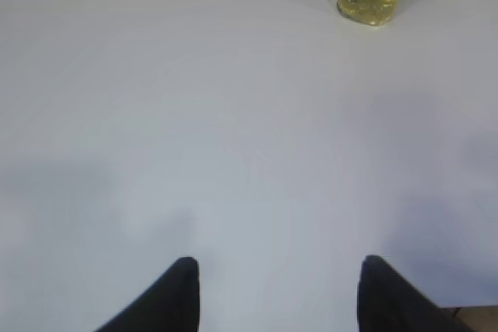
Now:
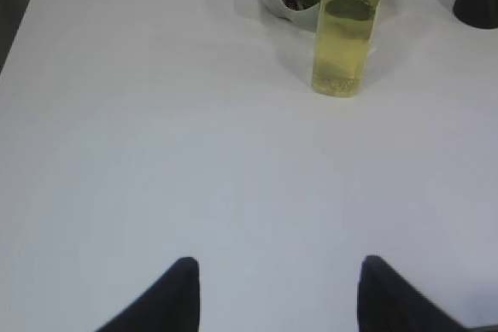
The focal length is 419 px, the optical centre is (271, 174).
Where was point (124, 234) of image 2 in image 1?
[124, 181]
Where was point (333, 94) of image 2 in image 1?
[361, 19]
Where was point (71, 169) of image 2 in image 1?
[63, 100]
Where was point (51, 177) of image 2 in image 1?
[43, 109]
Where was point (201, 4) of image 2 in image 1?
out of view
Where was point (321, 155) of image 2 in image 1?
[340, 101]
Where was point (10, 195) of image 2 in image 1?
[1, 127]
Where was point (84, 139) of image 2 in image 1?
[75, 63]
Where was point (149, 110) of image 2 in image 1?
[147, 28]
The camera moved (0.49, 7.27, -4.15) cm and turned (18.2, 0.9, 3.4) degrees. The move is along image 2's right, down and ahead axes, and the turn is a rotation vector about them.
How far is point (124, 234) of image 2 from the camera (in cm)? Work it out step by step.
Same point in image 1: (124, 181)
Lens distortion: small
Corrected for the turn = (124, 181) rotated by (-18.2, -0.9, -3.4) degrees = (112, 330)
Parallax in y = 330 - 234 = 96 px
Pixels from centre = 330 - 174 = 156 px
Depth = (focal length × move down - pixels from centre × move ahead) / parallax = (419 × 7.27 - 156 × (-4.15)) / 96 = (3046.13 - (-647.4)) / 96 = 3693.53 / 96 = 38.5 cm
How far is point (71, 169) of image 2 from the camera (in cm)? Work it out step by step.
Same point in image 1: (63, 100)
Lens distortion: small
Corrected for the turn = (63, 100) rotated by (-18.2, -0.9, -3.4) degrees = (55, 247)
Parallax in y = 247 - 169 = 78 px
Pixels from centre = 247 - 174 = 73 px
Depth = (focal length × move down - pixels from centre × move ahead) / parallax = (419 × 7.27 - 73 × (-4.15)) / 78 = (3046.13 - (-302.95)) / 78 = 3349.08 / 78 = 42.9 cm
